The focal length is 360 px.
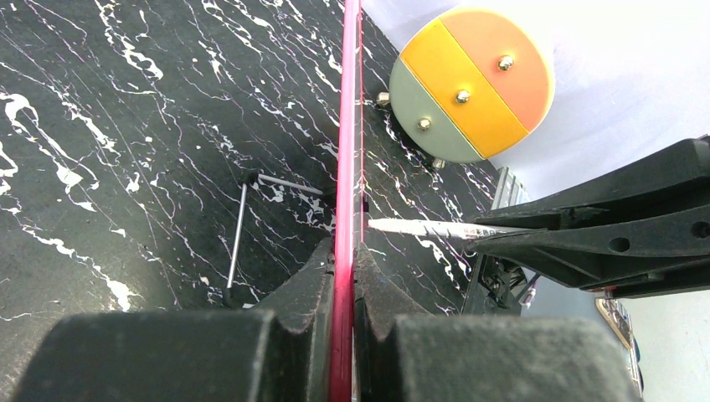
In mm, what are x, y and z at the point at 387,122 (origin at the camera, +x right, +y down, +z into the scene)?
(69, -145, 641)

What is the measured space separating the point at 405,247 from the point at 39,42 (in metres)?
0.473

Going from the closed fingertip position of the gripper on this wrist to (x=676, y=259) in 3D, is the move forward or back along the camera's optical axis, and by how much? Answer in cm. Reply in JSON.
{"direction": "forward", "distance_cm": 3.0}

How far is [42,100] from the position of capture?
0.315m

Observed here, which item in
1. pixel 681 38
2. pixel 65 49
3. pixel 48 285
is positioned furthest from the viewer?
pixel 681 38

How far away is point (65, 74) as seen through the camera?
336mm

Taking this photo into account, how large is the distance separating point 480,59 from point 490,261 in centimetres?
33.9

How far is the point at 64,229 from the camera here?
0.285 m

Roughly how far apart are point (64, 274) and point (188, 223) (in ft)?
0.343

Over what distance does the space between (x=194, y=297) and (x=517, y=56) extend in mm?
505

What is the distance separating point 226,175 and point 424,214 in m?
0.332

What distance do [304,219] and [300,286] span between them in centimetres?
34.8

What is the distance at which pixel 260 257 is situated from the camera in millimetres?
381

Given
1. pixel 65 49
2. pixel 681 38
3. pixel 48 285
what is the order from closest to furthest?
pixel 48 285, pixel 65 49, pixel 681 38

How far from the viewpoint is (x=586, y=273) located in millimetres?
222

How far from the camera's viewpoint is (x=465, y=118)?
57.7 cm

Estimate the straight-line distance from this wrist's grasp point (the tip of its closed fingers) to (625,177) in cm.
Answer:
16.2

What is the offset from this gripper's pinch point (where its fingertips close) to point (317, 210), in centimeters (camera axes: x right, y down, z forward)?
(-3.6, -1.0, 30.8)

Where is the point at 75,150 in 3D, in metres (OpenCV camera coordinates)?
(-0.240, -0.048, 0.314)

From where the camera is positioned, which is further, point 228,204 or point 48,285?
point 228,204

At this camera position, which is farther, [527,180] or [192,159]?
[527,180]

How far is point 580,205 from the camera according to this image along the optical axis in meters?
0.204

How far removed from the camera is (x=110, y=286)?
11.39 inches

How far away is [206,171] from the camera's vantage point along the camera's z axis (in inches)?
15.14

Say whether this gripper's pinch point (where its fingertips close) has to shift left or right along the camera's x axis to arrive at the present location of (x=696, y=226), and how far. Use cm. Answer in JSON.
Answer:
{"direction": "right", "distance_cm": 16.3}

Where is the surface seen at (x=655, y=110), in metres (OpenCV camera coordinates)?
(0.591, -0.182, 0.686)

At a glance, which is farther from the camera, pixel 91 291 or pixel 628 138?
pixel 628 138
